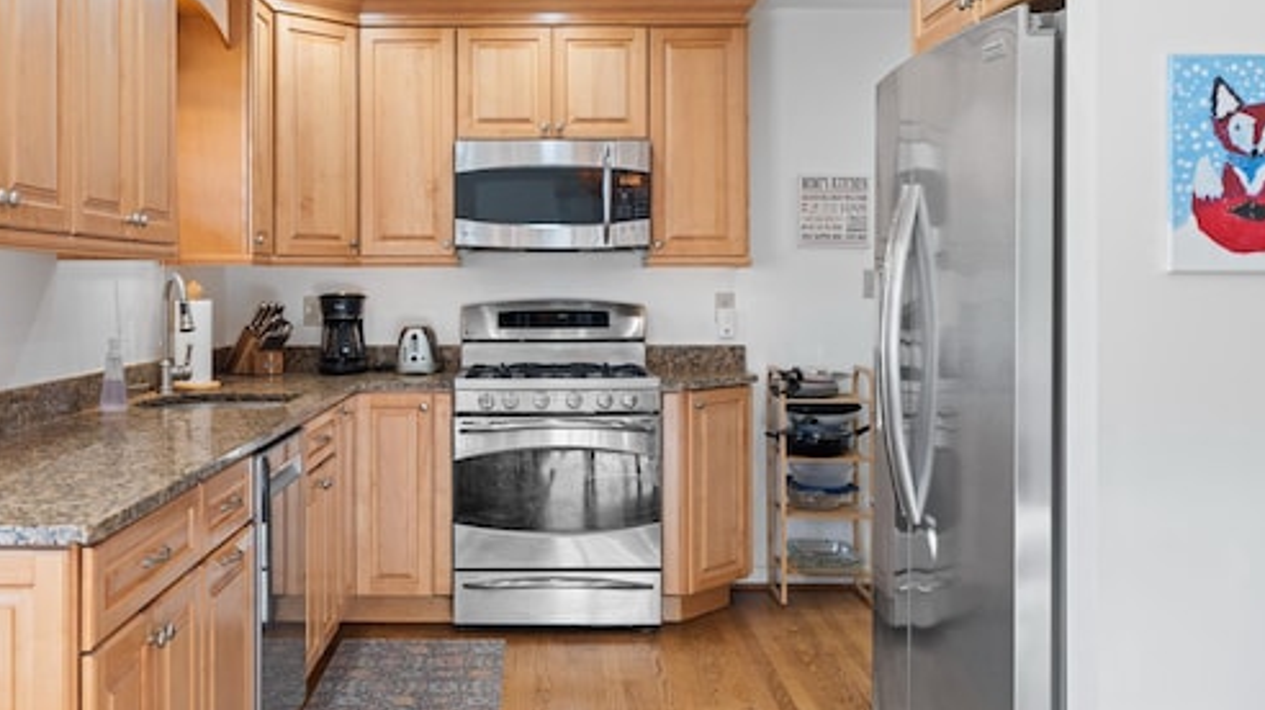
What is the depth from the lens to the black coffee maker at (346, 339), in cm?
480.9
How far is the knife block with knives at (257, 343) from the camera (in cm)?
468.8
